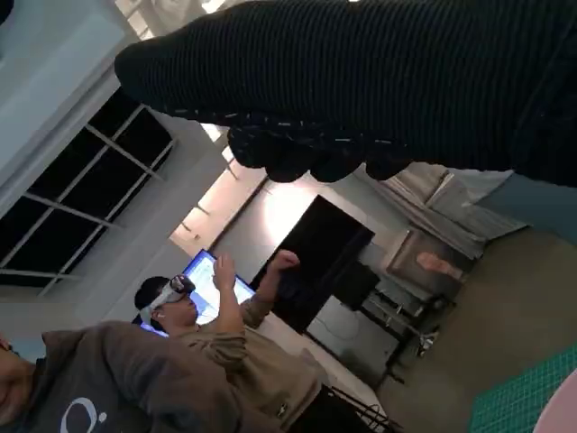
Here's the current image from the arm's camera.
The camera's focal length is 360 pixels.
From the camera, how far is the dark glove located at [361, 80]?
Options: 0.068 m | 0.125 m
0.068 m
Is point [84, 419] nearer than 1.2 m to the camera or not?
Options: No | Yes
Yes
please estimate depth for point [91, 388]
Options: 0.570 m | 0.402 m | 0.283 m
0.570 m
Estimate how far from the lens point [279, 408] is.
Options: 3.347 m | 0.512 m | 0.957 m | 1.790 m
0.957 m
